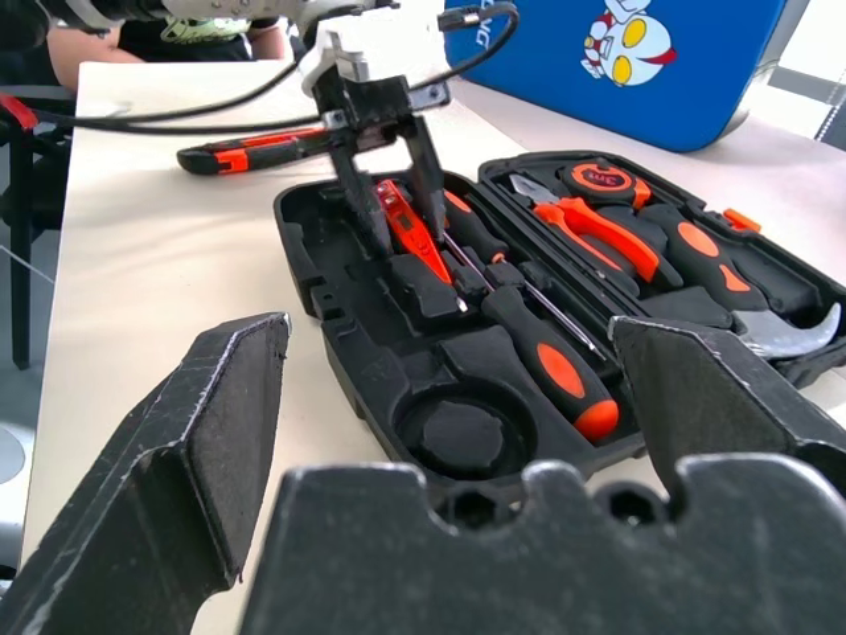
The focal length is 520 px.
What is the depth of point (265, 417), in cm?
8.6
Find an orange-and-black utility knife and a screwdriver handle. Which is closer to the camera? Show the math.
Orange-and-black utility knife: at (269, 151), depth ≈ 42.2 cm
Screwdriver handle: at (565, 377), depth ≈ 23.1 cm
Compare the depths: 23.1 < 42.2
Answer: screwdriver handle
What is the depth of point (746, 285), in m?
0.30
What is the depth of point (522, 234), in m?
0.32
